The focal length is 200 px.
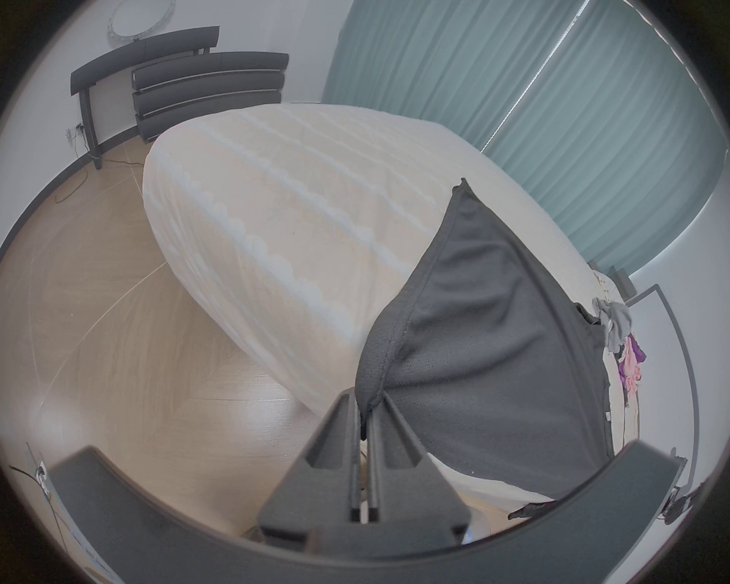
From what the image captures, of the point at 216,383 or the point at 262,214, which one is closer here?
the point at 262,214

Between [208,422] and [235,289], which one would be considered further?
[208,422]

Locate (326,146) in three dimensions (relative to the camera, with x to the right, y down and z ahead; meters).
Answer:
(-0.055, -0.214, 0.246)

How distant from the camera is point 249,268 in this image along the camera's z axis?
0.14 metres

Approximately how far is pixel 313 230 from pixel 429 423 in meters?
0.18

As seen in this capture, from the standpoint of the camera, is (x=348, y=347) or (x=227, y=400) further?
(x=227, y=400)

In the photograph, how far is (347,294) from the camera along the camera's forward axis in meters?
0.15

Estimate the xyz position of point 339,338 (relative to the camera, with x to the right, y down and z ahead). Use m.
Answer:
(-0.018, 0.033, 0.138)

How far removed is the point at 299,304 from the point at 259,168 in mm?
164

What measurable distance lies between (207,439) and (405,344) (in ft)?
1.79

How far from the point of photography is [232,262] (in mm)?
150

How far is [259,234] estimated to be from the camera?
0.482 ft

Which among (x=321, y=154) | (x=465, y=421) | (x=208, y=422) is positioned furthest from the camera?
(x=208, y=422)

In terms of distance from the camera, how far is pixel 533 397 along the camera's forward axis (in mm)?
147

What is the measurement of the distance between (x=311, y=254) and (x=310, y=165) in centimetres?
13.5

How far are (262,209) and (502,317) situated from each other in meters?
0.26

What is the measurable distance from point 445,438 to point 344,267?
15.3 centimetres

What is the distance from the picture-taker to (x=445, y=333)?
14.6 cm

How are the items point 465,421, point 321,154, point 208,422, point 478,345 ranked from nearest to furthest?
point 465,421
point 478,345
point 321,154
point 208,422

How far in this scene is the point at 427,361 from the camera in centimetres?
13.1

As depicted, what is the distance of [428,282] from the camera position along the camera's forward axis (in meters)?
0.17

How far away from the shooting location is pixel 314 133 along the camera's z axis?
26.0 cm

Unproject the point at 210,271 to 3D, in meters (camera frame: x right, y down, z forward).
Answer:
(-0.165, -0.022, 0.178)
